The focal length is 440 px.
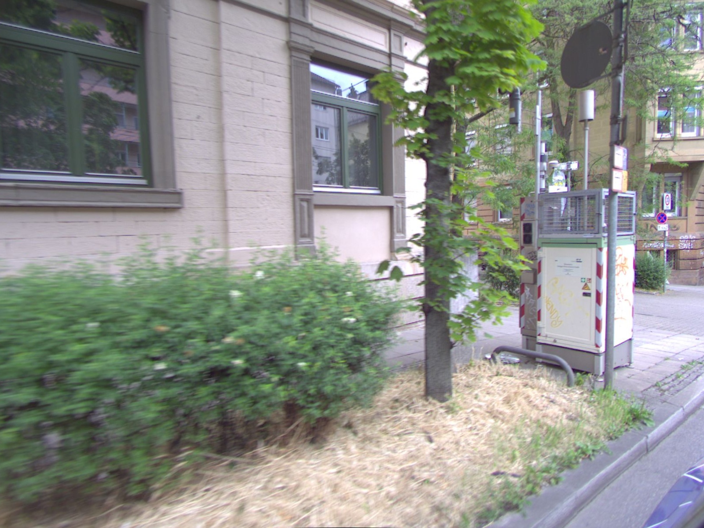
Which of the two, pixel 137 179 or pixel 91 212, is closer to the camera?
pixel 91 212

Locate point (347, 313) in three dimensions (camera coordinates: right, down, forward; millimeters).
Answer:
(-64, 694, 6361)

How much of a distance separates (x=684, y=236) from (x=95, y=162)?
23.1 metres

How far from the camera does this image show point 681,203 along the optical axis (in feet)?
55.6

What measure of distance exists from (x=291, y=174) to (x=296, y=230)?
0.70 meters

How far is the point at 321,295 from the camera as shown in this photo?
601 cm

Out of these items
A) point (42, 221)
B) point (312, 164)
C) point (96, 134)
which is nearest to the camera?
point (42, 221)

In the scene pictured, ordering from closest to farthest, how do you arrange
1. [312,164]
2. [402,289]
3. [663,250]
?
[402,289] → [312,164] → [663,250]

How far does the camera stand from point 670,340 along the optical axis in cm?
725

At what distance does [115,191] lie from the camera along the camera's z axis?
434 centimetres

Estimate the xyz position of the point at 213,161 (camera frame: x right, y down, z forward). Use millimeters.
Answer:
(-1620, -1152, 5074)

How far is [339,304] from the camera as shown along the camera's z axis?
621 centimetres

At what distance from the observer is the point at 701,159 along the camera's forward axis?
18987mm

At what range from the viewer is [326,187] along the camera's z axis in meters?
6.34

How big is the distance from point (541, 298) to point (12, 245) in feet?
18.1

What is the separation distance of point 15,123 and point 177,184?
1.62m

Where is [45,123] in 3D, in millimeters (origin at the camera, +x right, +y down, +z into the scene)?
(-3181, -1400, 4494)

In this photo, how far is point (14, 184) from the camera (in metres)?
4.01

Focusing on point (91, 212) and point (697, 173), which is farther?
point (697, 173)

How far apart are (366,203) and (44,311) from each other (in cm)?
527

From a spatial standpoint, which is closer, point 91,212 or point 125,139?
point 91,212

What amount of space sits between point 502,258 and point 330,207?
344 centimetres

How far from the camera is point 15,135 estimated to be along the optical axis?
4.25 m
